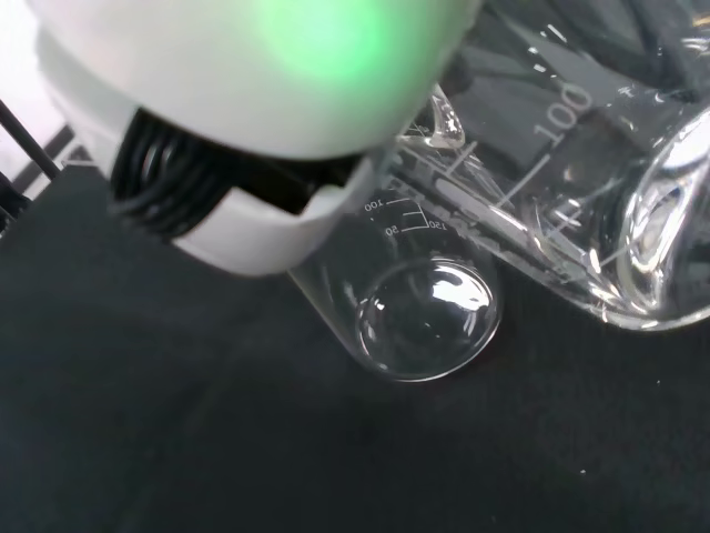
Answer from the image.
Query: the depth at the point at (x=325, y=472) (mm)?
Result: 232 mm
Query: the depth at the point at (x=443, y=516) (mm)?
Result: 207 mm
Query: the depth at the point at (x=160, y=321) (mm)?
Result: 317 mm
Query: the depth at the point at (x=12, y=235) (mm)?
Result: 422 mm
